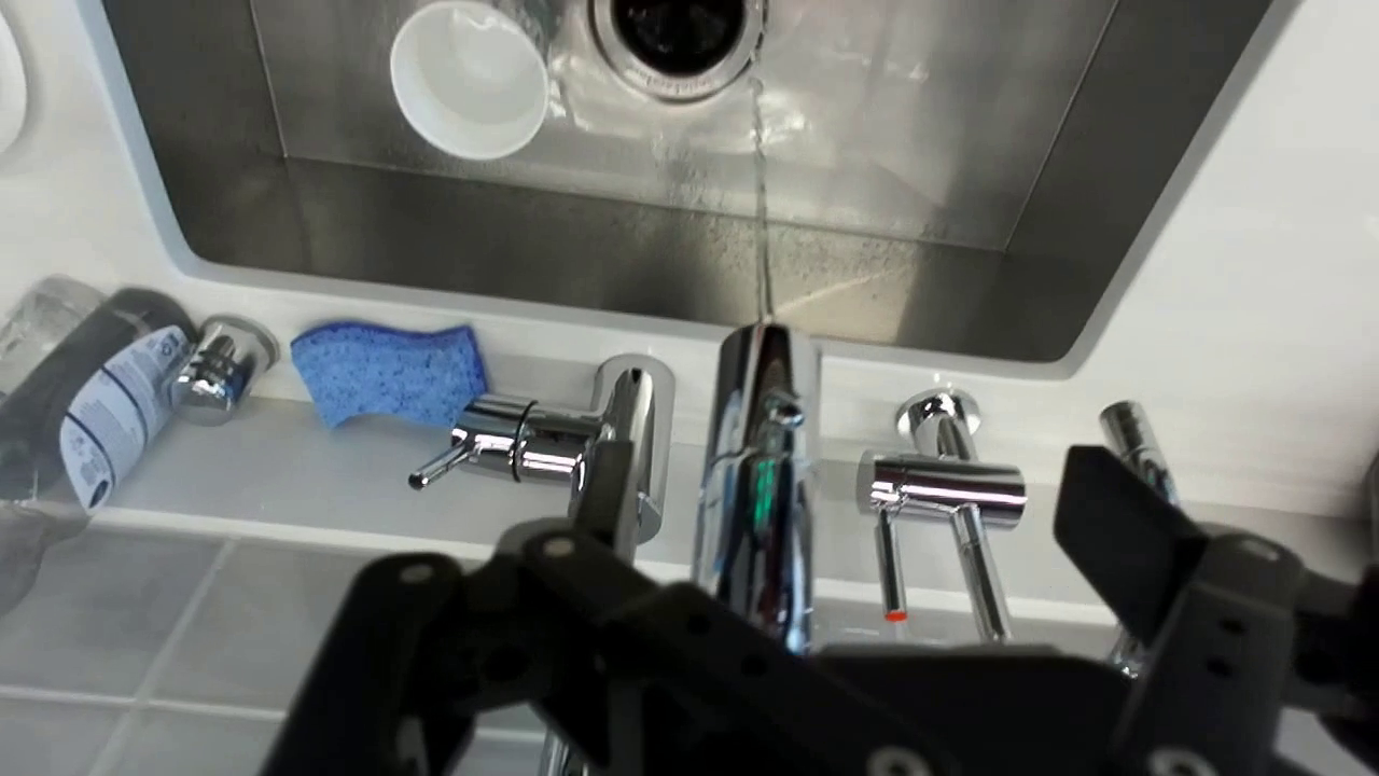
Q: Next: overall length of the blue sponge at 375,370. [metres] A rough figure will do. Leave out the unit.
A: 0.11
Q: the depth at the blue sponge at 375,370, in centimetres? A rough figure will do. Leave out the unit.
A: 48
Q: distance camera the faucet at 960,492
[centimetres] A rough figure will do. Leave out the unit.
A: 46
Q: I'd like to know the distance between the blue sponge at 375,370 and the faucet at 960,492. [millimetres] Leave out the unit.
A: 358
